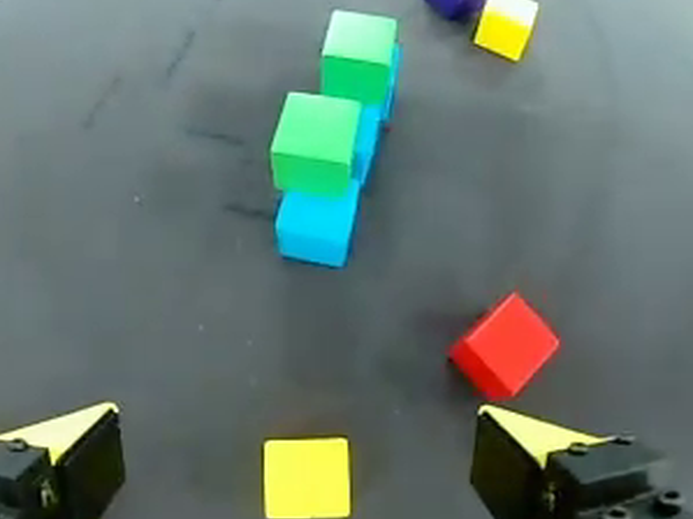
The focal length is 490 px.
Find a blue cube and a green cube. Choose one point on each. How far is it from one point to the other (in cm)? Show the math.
Blue cube: at (311, 225), depth ≈ 19.7 cm
Green cube: at (311, 154), depth ≈ 17.8 cm
Gap in the image plane ≈ 2.6 cm
Depth gap = 19.7 − 17.8 = 1.9 cm
Total distance = √(gap in the image plane² + depth gap²) = √(2.6² + 1.9²) = 3.2 cm
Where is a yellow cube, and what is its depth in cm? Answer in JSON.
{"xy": [307, 473], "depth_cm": 16.1}
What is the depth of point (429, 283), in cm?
21.7
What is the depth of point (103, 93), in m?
0.273
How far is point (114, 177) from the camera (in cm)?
24.8
